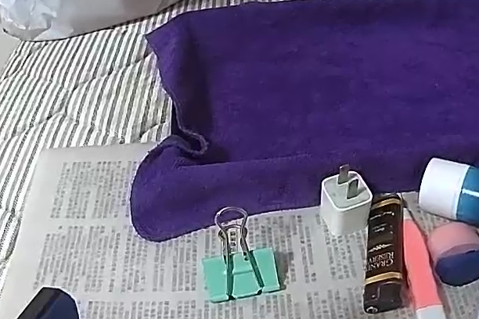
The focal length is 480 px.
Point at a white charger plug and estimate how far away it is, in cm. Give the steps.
Position in the image: (345, 203)
Endpoints: (330, 177), (360, 231)
Size in the image = sqrt((360 - 330)^2 + (231 - 177)^2) = 62 px
Physical size: about 3.9 cm
Distance from the camera = focal length * physical size / size in the image = 480 * 3.9 / 62 = 30.2 cm
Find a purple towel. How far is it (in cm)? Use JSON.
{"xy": [350, 73], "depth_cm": 41.0}
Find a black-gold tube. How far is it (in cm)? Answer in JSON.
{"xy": [382, 253], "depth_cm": 27.5}
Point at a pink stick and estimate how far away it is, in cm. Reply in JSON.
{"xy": [421, 277], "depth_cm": 26.3}
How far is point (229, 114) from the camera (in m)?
0.379
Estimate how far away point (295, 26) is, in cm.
44.3
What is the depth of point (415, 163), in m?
0.304
